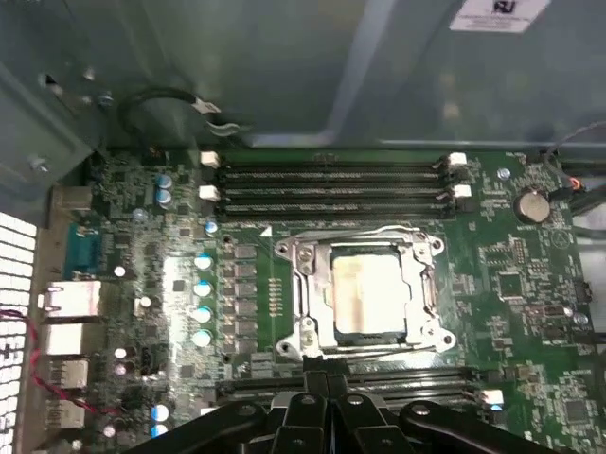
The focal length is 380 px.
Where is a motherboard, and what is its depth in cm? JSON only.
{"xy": [220, 267], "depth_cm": 21.7}
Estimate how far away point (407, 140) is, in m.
0.236
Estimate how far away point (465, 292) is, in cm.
22.7
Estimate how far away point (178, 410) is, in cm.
19.8
